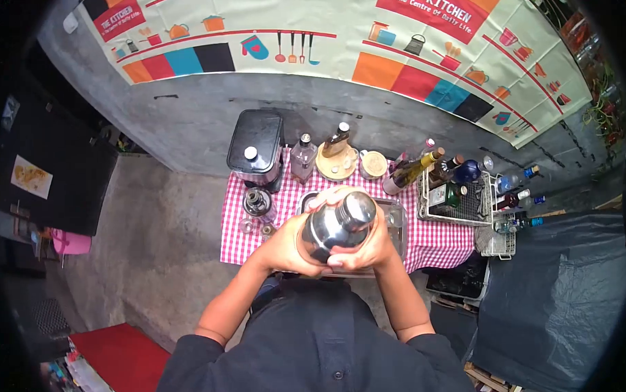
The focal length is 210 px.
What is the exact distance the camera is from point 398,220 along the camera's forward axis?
0.782 meters

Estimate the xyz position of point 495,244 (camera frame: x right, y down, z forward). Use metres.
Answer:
(0.929, 0.240, 0.748)

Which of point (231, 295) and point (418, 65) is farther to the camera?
point (418, 65)

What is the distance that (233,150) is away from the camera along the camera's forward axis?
0.539 m

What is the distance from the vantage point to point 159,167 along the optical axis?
146.0 cm

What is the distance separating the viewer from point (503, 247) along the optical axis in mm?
750

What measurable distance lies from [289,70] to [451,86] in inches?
16.84

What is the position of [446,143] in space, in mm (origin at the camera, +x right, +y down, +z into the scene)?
(490, -197, 649)

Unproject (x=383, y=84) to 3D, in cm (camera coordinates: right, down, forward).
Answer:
(18.4, -29.5, 47.9)

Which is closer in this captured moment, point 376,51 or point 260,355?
point 260,355

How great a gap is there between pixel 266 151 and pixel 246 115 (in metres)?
0.145

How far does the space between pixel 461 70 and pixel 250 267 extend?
620mm

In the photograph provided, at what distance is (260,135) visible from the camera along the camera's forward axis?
1.851ft

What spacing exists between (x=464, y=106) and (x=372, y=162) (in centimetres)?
39.8

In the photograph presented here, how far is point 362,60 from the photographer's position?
41.7cm

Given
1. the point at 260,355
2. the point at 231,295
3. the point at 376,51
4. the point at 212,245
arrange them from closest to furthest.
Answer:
the point at 260,355 → the point at 231,295 → the point at 376,51 → the point at 212,245

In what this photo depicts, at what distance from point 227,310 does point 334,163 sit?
23.98 inches

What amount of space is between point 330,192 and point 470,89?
50.5 centimetres

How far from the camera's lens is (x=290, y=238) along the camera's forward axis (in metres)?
0.301

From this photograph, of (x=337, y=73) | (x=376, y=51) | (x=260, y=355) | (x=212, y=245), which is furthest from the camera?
(x=212, y=245)

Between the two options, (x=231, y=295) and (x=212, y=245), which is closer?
(x=231, y=295)

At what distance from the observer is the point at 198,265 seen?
4.328 feet

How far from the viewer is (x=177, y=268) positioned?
1298 millimetres
